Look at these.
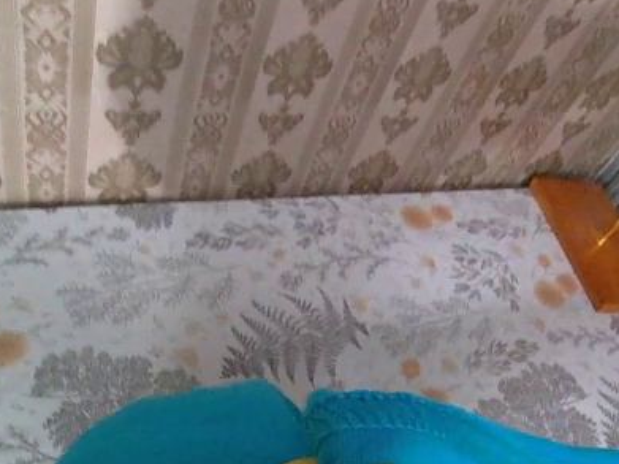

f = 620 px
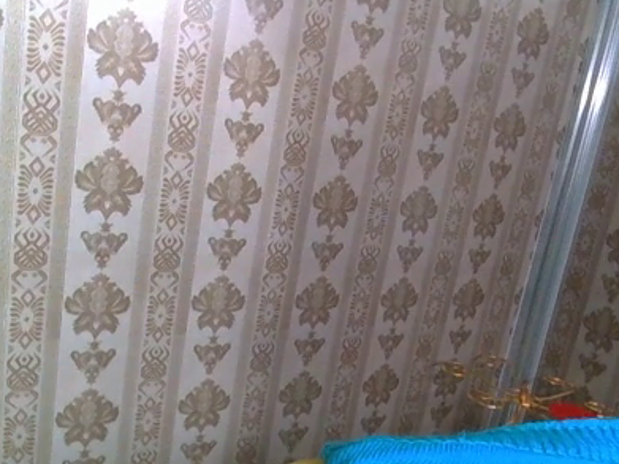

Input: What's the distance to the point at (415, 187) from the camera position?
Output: approx. 85.0 centimeters
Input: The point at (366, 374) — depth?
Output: approx. 89.3 centimeters
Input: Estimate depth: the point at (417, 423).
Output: approx. 97.7 centimeters
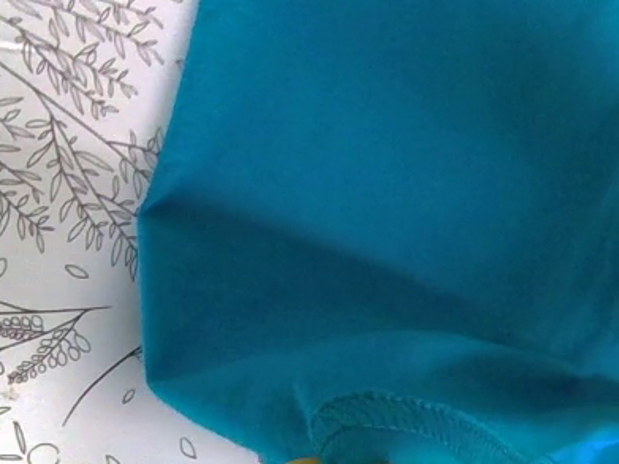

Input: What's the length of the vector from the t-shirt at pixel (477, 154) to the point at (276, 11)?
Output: approx. 10.0 centimeters
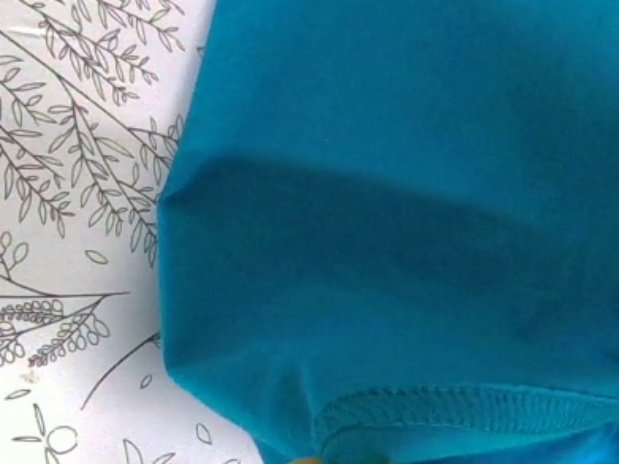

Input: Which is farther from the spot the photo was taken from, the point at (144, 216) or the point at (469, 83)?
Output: the point at (469, 83)
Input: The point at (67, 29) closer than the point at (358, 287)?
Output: yes
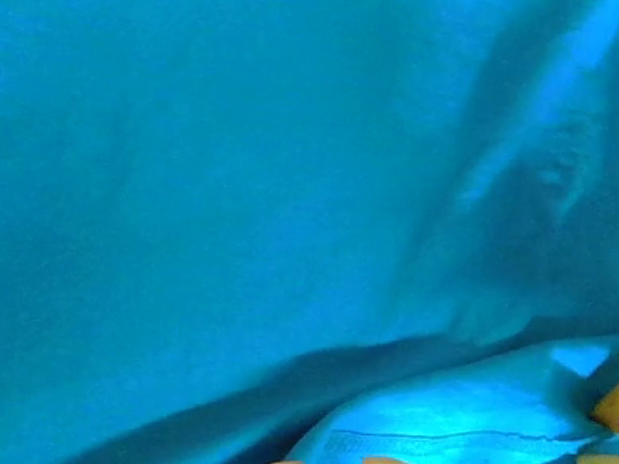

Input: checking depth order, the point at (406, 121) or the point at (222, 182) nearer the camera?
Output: the point at (222, 182)
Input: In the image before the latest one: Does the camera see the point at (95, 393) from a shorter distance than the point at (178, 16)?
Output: yes
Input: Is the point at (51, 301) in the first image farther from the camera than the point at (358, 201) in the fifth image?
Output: yes
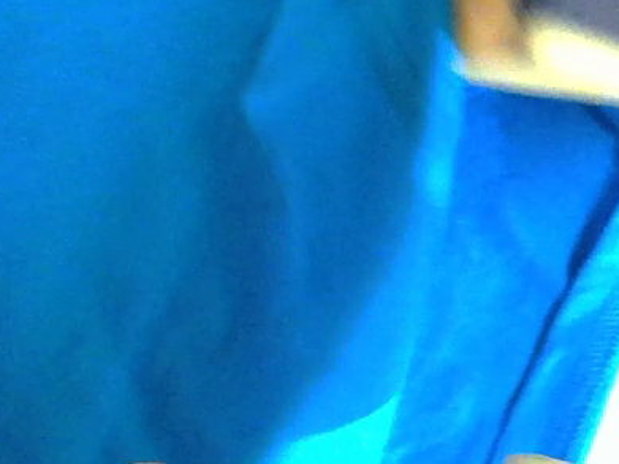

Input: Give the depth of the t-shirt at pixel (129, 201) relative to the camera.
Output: approx. 21.6 centimeters
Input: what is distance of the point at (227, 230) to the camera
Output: approx. 20.7 centimeters
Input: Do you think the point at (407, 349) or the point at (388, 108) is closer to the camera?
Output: the point at (407, 349)
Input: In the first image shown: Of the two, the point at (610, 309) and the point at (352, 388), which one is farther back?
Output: the point at (610, 309)
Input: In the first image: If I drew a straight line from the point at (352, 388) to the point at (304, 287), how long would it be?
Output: approx. 11.4 centimeters
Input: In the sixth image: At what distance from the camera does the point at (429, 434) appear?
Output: approx. 17.2 centimeters
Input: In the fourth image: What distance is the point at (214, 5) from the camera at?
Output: approx. 18.1 centimeters
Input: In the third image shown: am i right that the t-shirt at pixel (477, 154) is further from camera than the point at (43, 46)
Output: yes
